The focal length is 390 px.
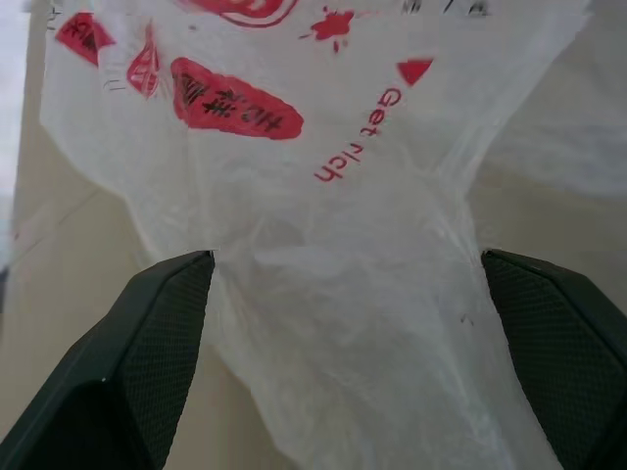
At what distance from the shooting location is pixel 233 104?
12.3 centimetres

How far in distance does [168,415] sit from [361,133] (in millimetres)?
84

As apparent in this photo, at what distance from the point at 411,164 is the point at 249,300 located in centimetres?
5.7

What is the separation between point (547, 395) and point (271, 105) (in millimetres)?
105

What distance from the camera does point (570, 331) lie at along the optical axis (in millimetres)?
68

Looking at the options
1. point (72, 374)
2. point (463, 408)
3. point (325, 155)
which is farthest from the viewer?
point (325, 155)

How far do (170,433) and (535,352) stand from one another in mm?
74

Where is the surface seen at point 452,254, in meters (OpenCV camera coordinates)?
(0.032, 0.004, 0.089)

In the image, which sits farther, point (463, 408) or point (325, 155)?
point (325, 155)

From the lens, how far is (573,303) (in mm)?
68

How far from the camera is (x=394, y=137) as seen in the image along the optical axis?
106mm

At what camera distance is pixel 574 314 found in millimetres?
67

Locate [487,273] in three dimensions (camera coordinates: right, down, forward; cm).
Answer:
(4.0, 0.8, 8.8)

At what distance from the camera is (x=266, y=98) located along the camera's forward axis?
123 millimetres

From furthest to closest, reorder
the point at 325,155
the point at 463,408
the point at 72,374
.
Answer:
1. the point at 325,155
2. the point at 463,408
3. the point at 72,374

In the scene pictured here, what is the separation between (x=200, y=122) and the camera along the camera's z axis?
126 mm

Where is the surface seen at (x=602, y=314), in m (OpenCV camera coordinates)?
(0.049, 0.013, 0.064)

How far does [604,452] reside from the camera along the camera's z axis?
0.198 ft

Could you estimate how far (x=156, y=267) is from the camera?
8.1cm

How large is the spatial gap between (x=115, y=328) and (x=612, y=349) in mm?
79

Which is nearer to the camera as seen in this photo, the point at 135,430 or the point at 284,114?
the point at 135,430

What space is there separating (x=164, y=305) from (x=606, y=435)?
0.077m

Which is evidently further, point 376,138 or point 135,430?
point 376,138
